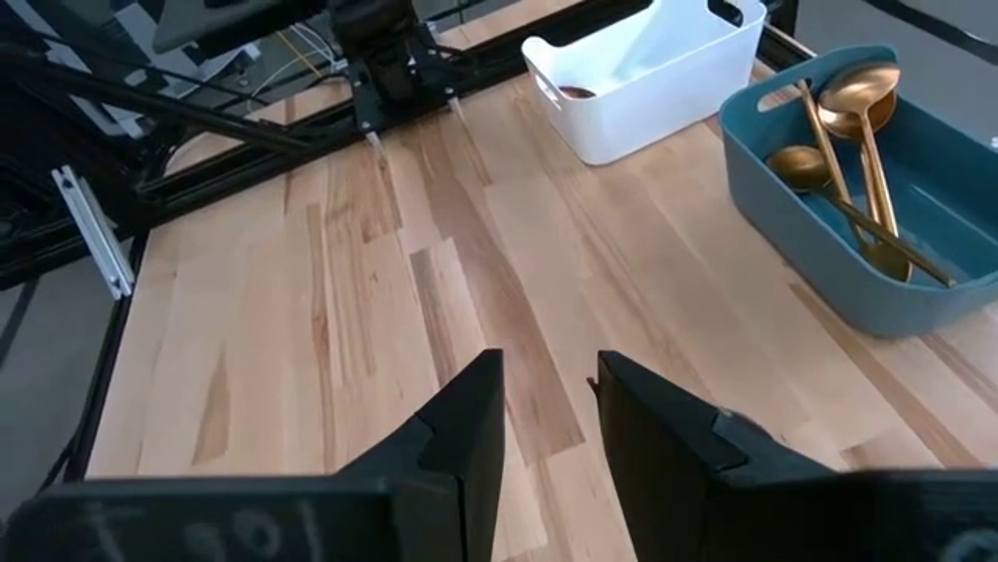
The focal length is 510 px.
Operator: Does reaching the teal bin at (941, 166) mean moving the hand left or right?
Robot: right
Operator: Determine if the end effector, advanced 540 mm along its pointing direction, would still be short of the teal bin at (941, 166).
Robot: no
